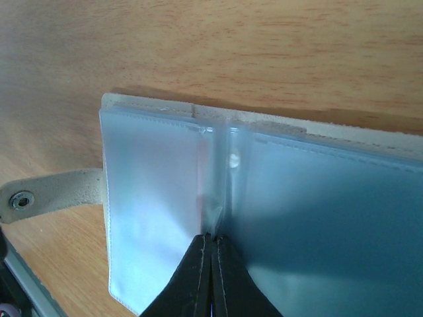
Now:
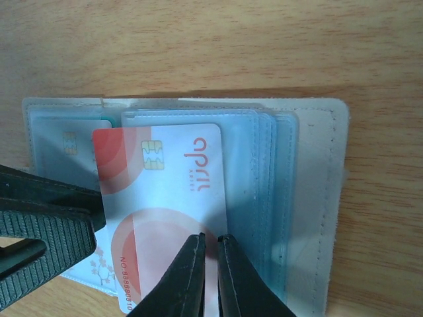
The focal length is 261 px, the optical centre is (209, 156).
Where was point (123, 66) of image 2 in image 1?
[238, 70]
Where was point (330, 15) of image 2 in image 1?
out of view
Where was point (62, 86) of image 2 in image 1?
[152, 87]
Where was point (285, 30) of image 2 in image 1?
out of view
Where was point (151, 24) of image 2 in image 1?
[293, 13]
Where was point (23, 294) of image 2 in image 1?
moved
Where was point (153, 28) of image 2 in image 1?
[294, 19]
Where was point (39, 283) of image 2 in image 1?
moved
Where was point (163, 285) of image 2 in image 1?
on the gripper
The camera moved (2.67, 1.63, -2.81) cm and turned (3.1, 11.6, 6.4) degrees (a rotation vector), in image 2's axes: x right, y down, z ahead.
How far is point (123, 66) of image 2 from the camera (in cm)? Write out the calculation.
Same point in image 1: (238, 70)
Lens distortion: small
Corrected for the turn = (238, 70) rotated by (-3.1, -11.6, -6.4) degrees = (176, 86)
Parallax in x = 176 - 123 = 53 px
Pixels from centre = 176 - 209 = -33 px
Depth = (focal length × move right - pixels from centre × move ahead) / parallax = (261 × 2.67 - (-33) × (-2.81)) / 53 = (696.87 - 92.73) / 53 = 604.14 / 53 = 11.4 cm
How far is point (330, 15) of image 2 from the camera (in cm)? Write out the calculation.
Same point in image 1: out of view, so can't triangulate
Depth by eye ≈ 7.5 cm
